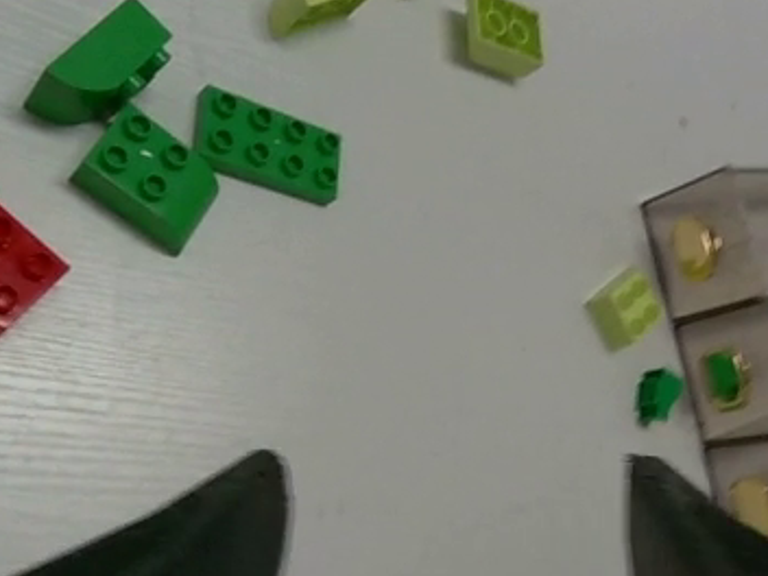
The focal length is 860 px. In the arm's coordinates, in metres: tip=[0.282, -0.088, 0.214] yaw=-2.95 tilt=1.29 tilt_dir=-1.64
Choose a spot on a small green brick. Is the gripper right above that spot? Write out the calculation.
Small green brick: pixel (142, 173)
Going straight down, the gripper lands at: (87, 555)
Error right in the image: about -0.007 m (measured in the arm's xy plane; from this camera angle, the point appears right of the landing spot)
Error up in the image: about 0.136 m
Image right, in the arm's axes = (cos(yaw), sin(yaw)) = (cos(-2.95), sin(-2.95)) = (-0.982, -0.190)
Image up, in the arm's axes = (-sin(yaw), cos(yaw)) = (0.190, -0.982)
Move = error right * image right + error up * image up = -0.007 * (-0.982, -0.190) + 0.136 * (0.190, -0.982) = (0.033, -0.132) m
Goal = tip + move = (0.282, -0.088) + (0.033, -0.132) = (0.315, -0.220) m
Length of the move = sqrt(0.033^2 + (-0.132)^2) = 0.136 m
Lined up (within 0.02 m)? 0.136 >= 0.02, so no
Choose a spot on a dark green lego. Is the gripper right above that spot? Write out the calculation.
Dark green lego: pixel (249, 140)
Going straight down, the gripper lands at: (87, 555)
Error right in the image: about 0.036 m
Error up in the image: about 0.171 m
Image right, in the arm's axes = (cos(yaw), sin(yaw)) = (cos(-2.95), sin(-2.95)) = (-0.982, -0.190)
Image up, in the arm's axes = (-sin(yaw), cos(yaw)) = (0.190, -0.982)
Move = error right * image right + error up * image up = 0.036 * (-0.982, -0.190) + 0.171 * (0.190, -0.982) = (-0.003, -0.175) m
Goal = tip + move = (0.282, -0.088) + (-0.003, -0.175) = (0.279, -0.263) m
Length of the move = sqrt((-0.003)^2 + (-0.175)^2) = 0.175 m
Lined up (within 0.02 m)? 0.175 >= 0.02, so no
